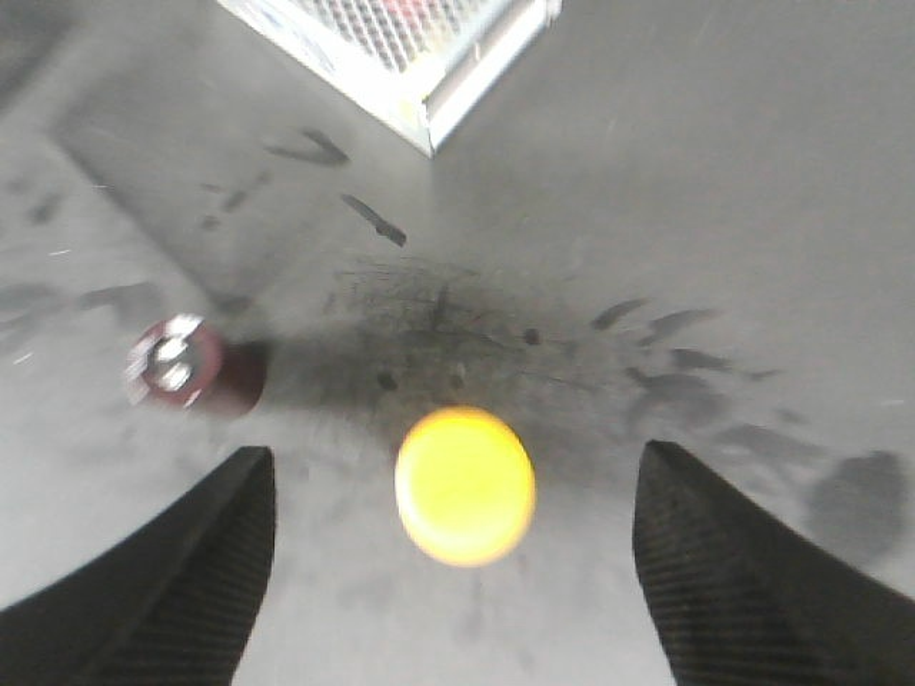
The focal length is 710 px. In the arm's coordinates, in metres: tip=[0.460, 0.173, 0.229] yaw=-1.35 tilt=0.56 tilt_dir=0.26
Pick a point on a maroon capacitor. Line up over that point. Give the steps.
Maroon capacitor: pixel (182, 365)
Going straight down, the gripper lands at: (457, 480)
Gap right in the picture ≈ -0.090 m
Gap up in the picture ≈ 0.034 m
Picture right, in the arm's axes = (cos(yaw), sin(yaw)) = (cos(-1.35), sin(-1.35)) = (0.219, -0.976)
Picture up, in the arm's axes = (-sin(yaw), cos(yaw)) = (0.976, 0.219)
Move = gap right × picture right + gap up × picture up = -0.090 × (0.219, -0.976) + 0.034 × (0.976, 0.219) = (0.013, 0.095) m
Goal = tip + move = (0.460, 0.173) + (0.013, 0.095) = (0.473, 0.268) m
Distance to move = √(0.013² + 0.095²) = 0.096 m
Lined up before the move (within 0.02 m)? 0.096 ≥ 0.02, so no
